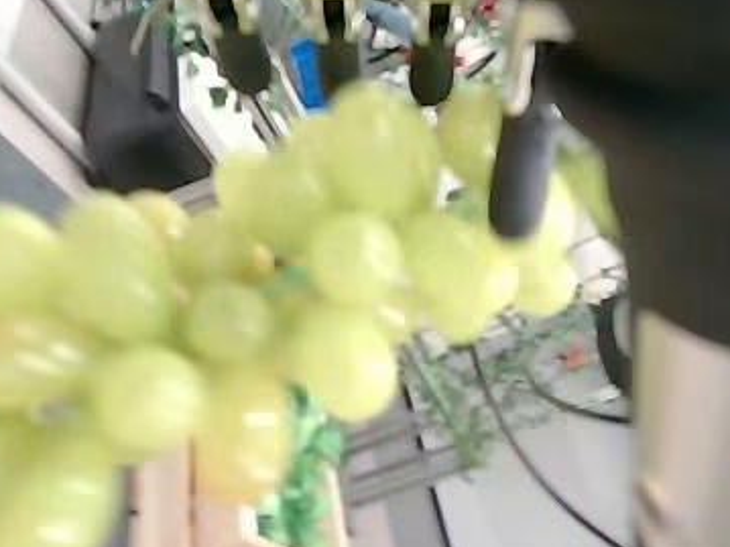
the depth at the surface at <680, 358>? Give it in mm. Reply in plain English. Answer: The surface at <680, 358> appears at a camera distance of 68 millimeters.
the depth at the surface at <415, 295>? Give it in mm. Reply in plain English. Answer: The surface at <415, 295> appears at a camera distance of 124 millimeters.
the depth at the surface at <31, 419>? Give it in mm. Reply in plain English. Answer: The surface at <31, 419> appears at a camera distance of 125 millimeters.
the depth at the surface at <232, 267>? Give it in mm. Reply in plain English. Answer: The surface at <232, 267> appears at a camera distance of 136 millimeters.
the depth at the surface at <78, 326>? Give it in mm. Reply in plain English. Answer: The surface at <78, 326> appears at a camera distance of 126 millimeters.
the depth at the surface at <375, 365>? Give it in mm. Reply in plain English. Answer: The surface at <375, 365> appears at a camera distance of 121 millimeters.
